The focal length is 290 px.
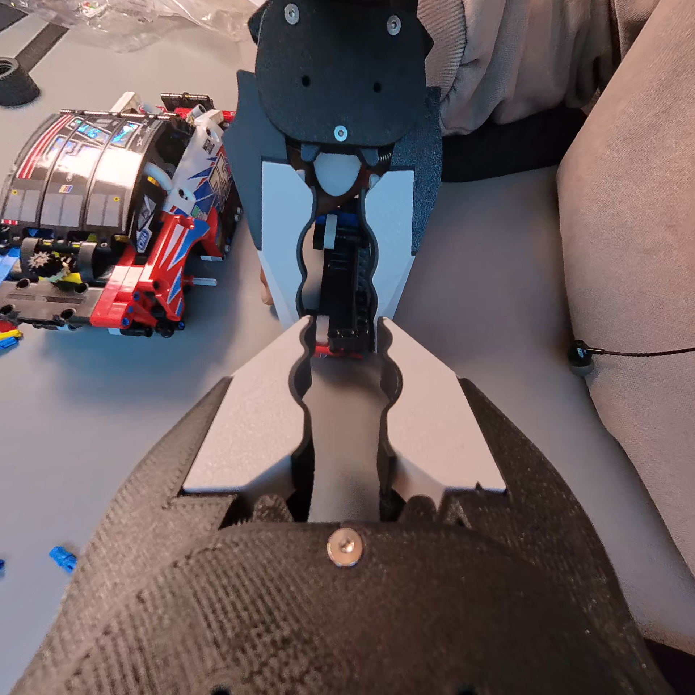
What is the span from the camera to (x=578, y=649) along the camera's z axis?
0.04m

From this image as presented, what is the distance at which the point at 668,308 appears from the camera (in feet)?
0.48

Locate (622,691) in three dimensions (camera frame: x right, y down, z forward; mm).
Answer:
(35, 44, 37)

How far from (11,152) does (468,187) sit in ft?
1.39

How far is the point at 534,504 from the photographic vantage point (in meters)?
0.06

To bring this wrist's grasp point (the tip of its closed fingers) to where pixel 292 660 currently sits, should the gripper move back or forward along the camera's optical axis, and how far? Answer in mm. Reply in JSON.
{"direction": "back", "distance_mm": 114}

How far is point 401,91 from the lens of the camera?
0.13 meters

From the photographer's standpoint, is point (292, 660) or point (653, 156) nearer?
point (292, 660)

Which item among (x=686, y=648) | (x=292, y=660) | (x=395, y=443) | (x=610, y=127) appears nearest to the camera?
(x=292, y=660)

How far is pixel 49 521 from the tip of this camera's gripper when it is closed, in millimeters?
191

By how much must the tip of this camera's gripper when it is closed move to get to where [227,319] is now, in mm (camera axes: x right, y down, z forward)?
(-84, -5, 52)

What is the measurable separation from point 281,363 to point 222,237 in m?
0.16

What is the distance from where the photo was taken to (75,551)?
5.89 inches

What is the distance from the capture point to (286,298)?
16.1 cm

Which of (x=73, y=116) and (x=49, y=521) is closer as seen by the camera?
(x=49, y=521)

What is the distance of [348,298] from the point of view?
20.0 cm

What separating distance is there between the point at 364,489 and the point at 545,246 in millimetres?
231

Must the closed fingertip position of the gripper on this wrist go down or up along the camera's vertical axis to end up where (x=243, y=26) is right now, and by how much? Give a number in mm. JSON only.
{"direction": "up", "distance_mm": 372}

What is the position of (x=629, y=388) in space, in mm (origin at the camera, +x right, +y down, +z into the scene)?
(153, 23, 158)

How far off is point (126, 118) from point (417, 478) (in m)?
0.26

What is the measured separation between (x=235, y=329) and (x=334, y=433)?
9.9 cm

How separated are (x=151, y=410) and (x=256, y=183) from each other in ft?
0.48

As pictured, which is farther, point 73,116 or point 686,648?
point 73,116

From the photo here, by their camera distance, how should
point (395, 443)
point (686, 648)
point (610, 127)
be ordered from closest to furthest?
1. point (395, 443)
2. point (686, 648)
3. point (610, 127)

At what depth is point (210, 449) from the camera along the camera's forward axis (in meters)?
0.07

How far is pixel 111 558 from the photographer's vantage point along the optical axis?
0.05m

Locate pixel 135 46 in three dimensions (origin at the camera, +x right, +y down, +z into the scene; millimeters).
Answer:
(-253, -359, 348)
